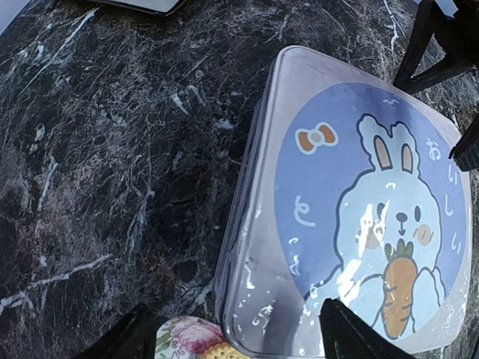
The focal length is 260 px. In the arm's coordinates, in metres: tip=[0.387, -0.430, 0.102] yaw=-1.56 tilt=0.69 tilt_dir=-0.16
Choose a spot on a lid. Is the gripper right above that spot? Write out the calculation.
Lid: pixel (355, 217)
Where the gripper would land: (236, 311)
Offset right in the image ≈ 0.061 m
Offset up in the image ≈ 0.039 m
Image right, in the arm's axes = (cos(yaw), sin(yaw)) = (cos(-1.56), sin(-1.56)) = (0.011, -1.000)
Image up, in the arm's axes = (-sin(yaw), cos(yaw)) = (1.000, 0.011)
Move = offset right * image right + offset up * image up = 0.061 * (0.011, -1.000) + 0.039 * (1.000, 0.011) = (0.040, -0.061) m
Target = tip + move = (0.387, -0.430) + (0.040, -0.061) = (0.427, -0.491) m
Length of the move = sqrt(0.040^2 + (-0.061)^2) = 0.073 m
Lined up (within 0.02 m)? 0.073 >= 0.02, so no
